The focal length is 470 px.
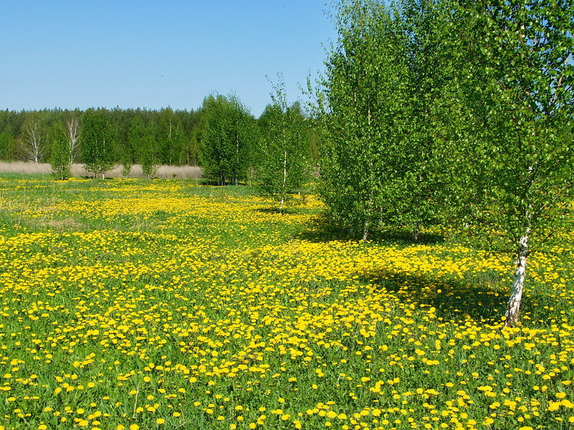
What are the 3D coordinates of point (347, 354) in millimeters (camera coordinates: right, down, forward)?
(982, 2290, 7694)

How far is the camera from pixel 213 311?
32.8ft

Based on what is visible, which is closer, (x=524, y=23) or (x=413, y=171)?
(x=524, y=23)

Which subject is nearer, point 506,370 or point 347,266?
point 506,370

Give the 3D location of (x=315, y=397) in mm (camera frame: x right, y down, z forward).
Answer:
(382, 2444, 6291)

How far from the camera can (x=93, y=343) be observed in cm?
823

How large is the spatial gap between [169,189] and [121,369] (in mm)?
41636

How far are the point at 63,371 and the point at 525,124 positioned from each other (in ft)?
28.6

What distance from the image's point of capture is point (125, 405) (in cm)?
594

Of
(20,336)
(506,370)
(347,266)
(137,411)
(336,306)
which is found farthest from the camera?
(347,266)

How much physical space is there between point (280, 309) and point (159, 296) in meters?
3.04

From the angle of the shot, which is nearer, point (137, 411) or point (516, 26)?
point (137, 411)

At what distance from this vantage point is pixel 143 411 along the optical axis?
584 cm

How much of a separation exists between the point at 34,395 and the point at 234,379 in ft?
8.79

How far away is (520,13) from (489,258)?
27.2ft

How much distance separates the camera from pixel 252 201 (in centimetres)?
3586

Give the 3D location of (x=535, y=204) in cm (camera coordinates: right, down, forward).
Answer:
(455, -20, 868)

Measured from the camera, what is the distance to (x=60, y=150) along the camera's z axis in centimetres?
5713

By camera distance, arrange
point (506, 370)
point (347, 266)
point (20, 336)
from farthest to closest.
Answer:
1. point (347, 266)
2. point (20, 336)
3. point (506, 370)

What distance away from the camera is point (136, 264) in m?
14.5

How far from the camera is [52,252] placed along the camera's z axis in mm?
15671

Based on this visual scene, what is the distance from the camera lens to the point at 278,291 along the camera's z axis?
11388mm

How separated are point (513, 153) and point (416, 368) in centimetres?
437
